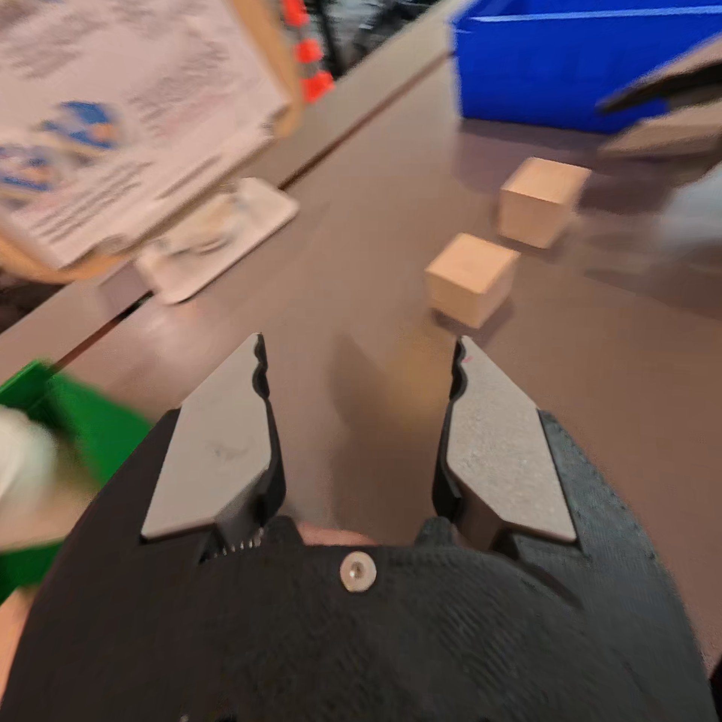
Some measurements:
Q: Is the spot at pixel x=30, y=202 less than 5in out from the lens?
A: no
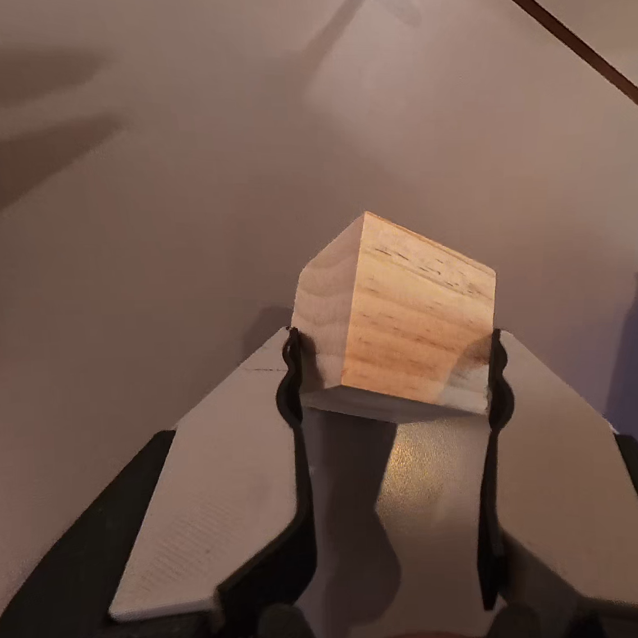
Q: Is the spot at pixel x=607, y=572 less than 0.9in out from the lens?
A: no
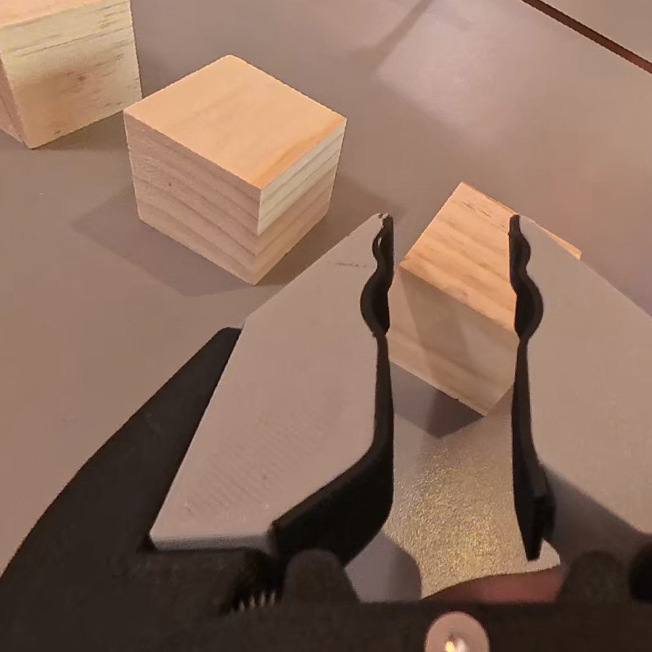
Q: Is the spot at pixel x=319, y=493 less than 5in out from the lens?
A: yes
